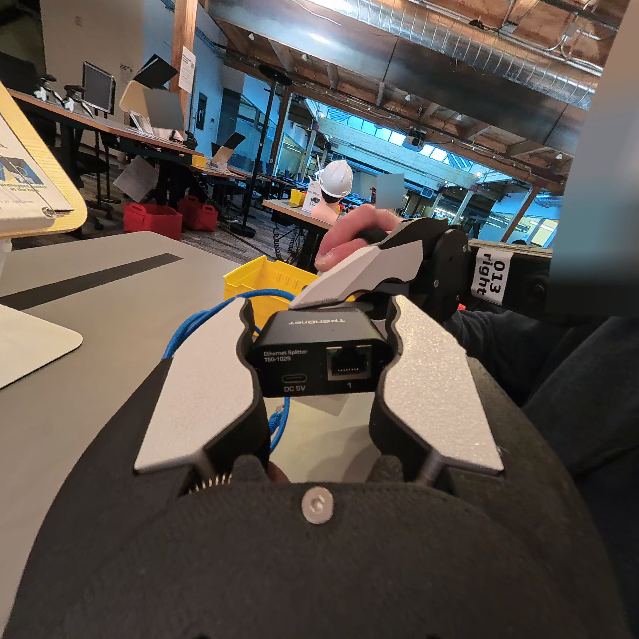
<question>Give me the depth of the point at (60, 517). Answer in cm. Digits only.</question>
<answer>5.1</answer>
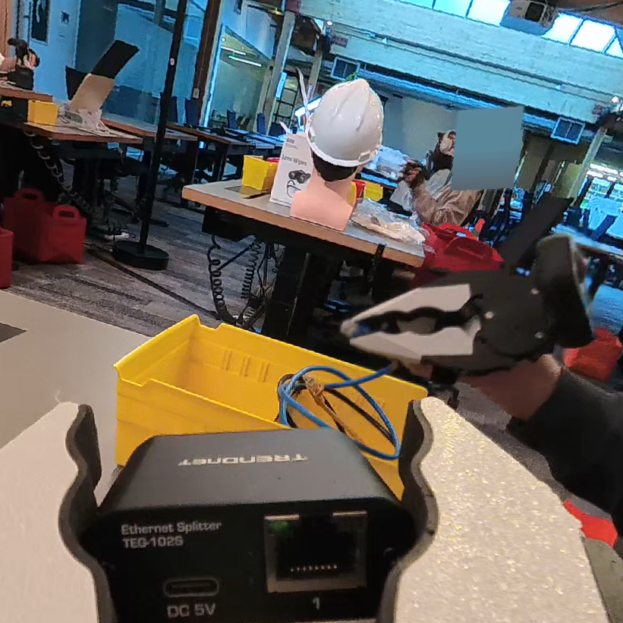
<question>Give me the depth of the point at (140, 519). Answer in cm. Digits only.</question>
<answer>8.9</answer>
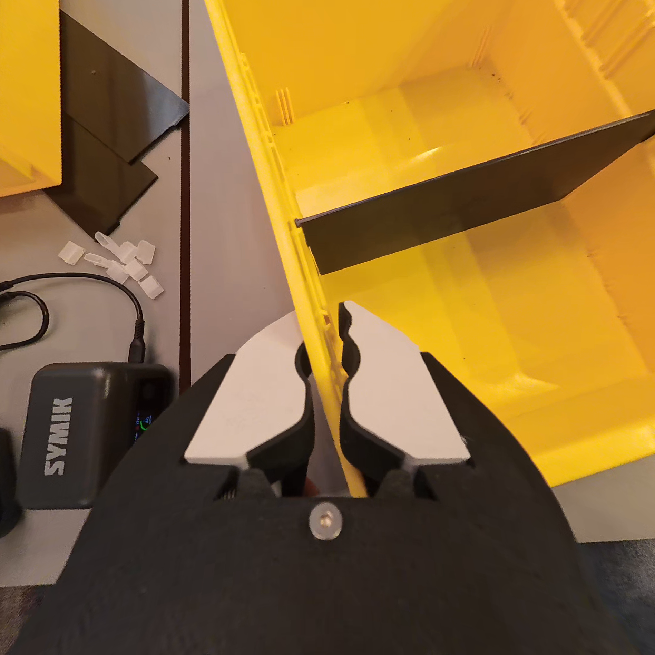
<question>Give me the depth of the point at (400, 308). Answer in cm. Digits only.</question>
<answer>18.9</answer>
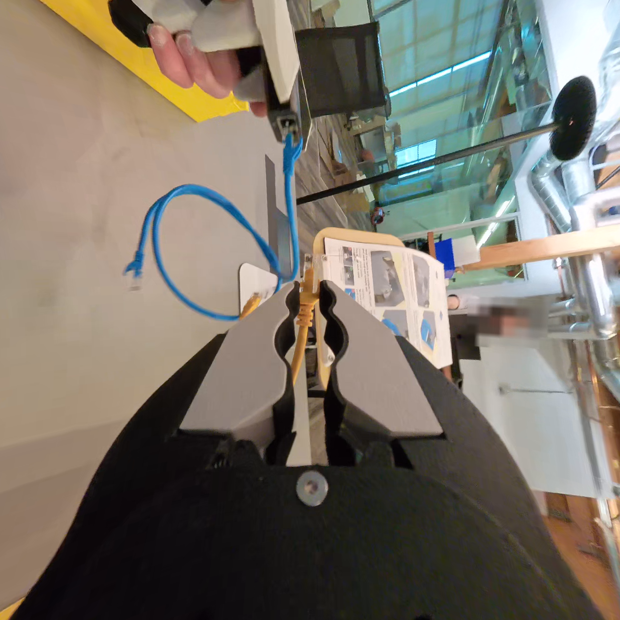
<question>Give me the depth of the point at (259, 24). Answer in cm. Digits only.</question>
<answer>14.1</answer>
